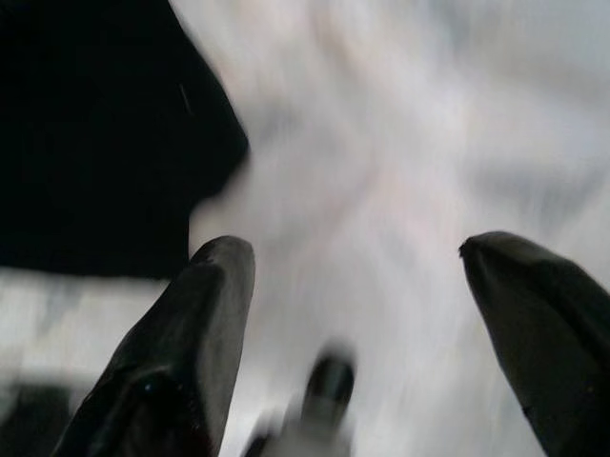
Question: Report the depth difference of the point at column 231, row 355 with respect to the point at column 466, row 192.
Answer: -60.0 centimetres.

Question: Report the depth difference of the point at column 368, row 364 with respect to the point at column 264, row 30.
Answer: -17.9 centimetres.

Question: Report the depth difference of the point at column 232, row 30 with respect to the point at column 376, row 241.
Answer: 12.9 centimetres.

